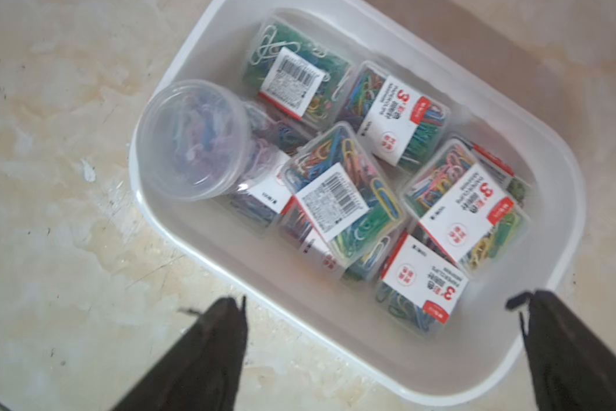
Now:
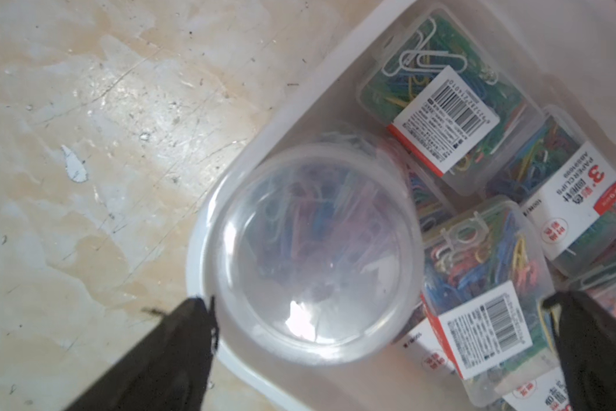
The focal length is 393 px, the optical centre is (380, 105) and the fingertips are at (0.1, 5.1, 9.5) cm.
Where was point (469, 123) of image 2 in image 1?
[306, 79]
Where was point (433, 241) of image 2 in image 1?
[295, 156]
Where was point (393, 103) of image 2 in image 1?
[259, 78]
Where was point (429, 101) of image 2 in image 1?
[278, 70]
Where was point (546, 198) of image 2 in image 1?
[374, 119]
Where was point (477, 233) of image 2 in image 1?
[319, 143]
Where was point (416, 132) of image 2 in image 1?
[276, 93]
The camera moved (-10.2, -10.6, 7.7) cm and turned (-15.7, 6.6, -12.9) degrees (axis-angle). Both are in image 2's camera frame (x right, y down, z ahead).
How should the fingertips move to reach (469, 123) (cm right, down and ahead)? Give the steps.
In image 1: (306, 79)
Lens distortion: small
With the camera's turn undone = (306, 79) rotated by (15.7, -6.6, 12.9) degrees = (273, -59)
Disparity in x = 273 - 469 = -196 px
Pixels from centre = 273 - 380 = -107 px
Depth = (focal length * move right - pixels from centre * move ahead) / disparity = (393 * (-10.2) - (-107) * 7.7) / (-196) = (-4008.6 - (-823.9)) / (-196) = -3184.7 / (-196) = 16.2 cm
Right of the camera = (x - centre x) * depth / focal length = (469 - 380) * 16.2 / 393 = 3.7 cm
Down from the camera = (y - centre y) * depth / focal length = (123 - 105) * 16.2 / 393 = 0.7 cm
Offset = (right, down, depth) - fingertips = (3.7, 0.7, 16.2) - (0.1, 5.1, 9.5) = (3.6, -4.4, 6.7) cm
Between the fingers? no
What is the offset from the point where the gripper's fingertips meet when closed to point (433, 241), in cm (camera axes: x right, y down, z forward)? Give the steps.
In image 1: (295, 156)
Lens distortion: small
With the camera's turn undone = (295, 156) rotated by (15.7, -6.6, 12.9) degrees = (248, 22)
Disparity in y = 22 - 241 = -219 px
Pixels from centre = 22 - 105 = -83 px
Depth = (focal length * move down - pixels from centre * move ahead) / disparity = (393 * (-10.6) - (-83) * 7.7) / (-219) = (-4165.8 - (-639.1)) / (-219) = -3526.7 / (-219) = 16.1 cm
Right of the camera ≈ 2.2 cm
Down from the camera ≈ 5.2 cm
Offset = (right, down, depth) - fingertips = (2.2, 5.2, 16.1) - (0.1, 5.1, 9.5) = (2.1, 0.1, 6.6) cm
Between the fingers? no
